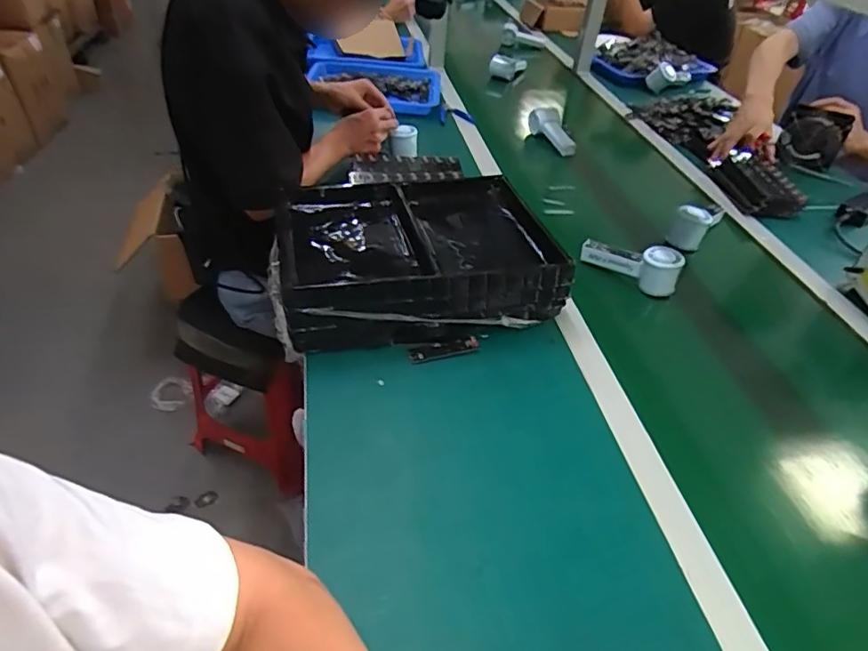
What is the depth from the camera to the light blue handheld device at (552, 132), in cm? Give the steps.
Edges: (538, 107), (564, 157)
True size parallel to the image plane ≈ 12.4 cm
Size in the image = √((564 - 538)² + (157 - 107)²) = 56 px
Focal length ≈ 560 px
Distance = focal length · true size / size in the image = 560 · 12.4 / 56 = 124.0 cm
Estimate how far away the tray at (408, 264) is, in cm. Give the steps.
Edges: (280, 283), (572, 260)
True size parallel to the image plane ≈ 41.6 cm
Size in the image = √((572 - 280)² + (283 - 260)²) = 293 px
Distance = focal length · true size / size in the image = 560 · 41.6 / 293 = 79.5 cm
